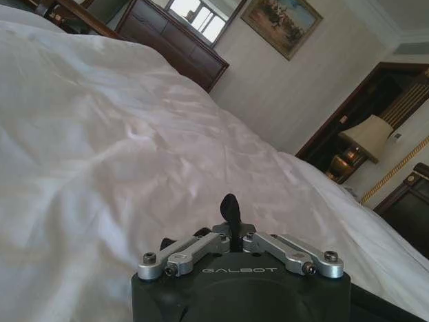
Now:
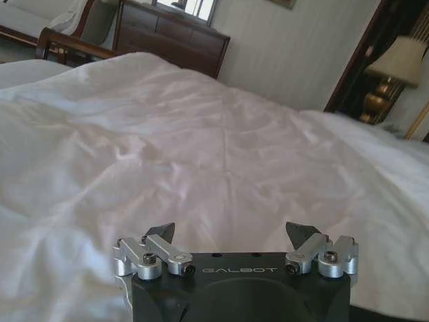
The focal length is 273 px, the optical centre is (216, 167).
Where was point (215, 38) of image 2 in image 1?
[214, 60]
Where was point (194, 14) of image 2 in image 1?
[199, 30]
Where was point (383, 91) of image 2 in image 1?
[350, 157]
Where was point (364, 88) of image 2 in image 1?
[333, 149]
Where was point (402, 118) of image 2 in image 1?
[359, 186]
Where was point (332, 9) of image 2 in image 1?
[323, 73]
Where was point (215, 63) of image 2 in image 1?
[208, 83]
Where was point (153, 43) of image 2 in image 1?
[154, 44]
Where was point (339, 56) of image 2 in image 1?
[317, 115]
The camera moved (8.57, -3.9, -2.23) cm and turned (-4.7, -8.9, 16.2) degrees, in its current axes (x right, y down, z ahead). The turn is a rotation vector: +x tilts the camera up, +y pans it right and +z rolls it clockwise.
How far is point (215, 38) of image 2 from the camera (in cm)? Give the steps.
Match in image 1: (214, 60)
Lens distortion: small
Corrected for the turn = (214, 60) rotated by (4.7, 8.9, -16.2) degrees = (222, 32)
Parallax in x = 222 - 215 = 7 px, too small to triangulate
Depth ~ 278.7 cm
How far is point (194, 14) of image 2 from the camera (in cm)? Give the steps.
Match in image 1: (199, 30)
Lens distortion: small
Corrected for the turn = (199, 30) rotated by (4.7, 8.9, -16.2) degrees = (199, 7)
Parallax in y = 7 - 14 = -7 px, too small to triangulate
Depth ~ 307.3 cm
